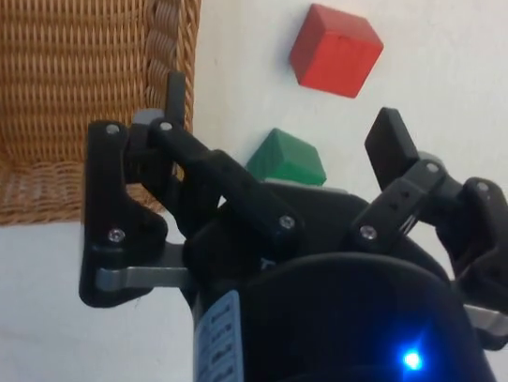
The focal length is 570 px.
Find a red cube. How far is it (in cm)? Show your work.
Position in the image: (337, 48)
Edges: (296, 40), (374, 64)
Apparent size = √((374 − 296)² + (64 − 40)²) = 82 px
Actual size ≈ 6.6 cm
Depth = focal length × actual size / apparent size = 570 × 6.6 / 82 = 45.9 cm
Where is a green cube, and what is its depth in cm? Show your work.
Position in the image: (284, 157)
Edges: (258, 148), (324, 182)
Apparent size = √((324 − 258)² + (182 − 148)²) = 74 px
Actual size ≈ 7.1 cm
Depth = focal length × actual size / apparent size = 570 × 7.1 / 74 = 54.7 cm
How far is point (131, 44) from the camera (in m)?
0.454
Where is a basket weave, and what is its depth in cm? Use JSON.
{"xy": [40, 43], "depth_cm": 44.7}
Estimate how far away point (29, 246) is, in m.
0.605
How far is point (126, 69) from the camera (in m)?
0.467
